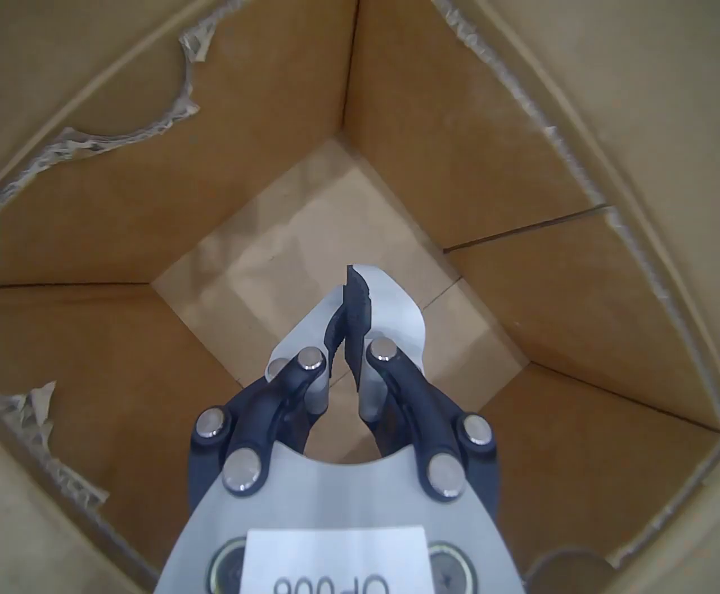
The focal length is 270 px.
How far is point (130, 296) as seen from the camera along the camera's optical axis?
0.639ft

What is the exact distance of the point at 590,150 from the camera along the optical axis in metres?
0.09

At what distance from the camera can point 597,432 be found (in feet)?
0.53

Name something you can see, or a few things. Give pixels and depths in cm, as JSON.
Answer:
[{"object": "bare box floor", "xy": [293, 242], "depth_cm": 23.9}]

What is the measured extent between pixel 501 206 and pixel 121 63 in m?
0.17

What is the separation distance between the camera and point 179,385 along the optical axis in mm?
176

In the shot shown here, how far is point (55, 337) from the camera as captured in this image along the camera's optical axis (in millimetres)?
124

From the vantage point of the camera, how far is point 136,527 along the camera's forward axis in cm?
9.9

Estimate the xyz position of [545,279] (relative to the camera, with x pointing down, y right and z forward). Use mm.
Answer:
(-4, 118, 157)

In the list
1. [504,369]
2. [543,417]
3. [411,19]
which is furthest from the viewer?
[504,369]

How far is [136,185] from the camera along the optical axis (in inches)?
5.13

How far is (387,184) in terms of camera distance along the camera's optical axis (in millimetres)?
238

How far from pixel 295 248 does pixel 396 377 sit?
0.18m

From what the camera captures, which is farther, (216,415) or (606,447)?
(606,447)

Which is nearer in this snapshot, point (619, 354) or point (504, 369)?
point (619, 354)

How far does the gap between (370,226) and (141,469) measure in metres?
0.22

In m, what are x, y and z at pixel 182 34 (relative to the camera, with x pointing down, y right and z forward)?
(-0.087, -0.057, 0.086)

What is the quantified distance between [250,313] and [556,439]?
256 millimetres
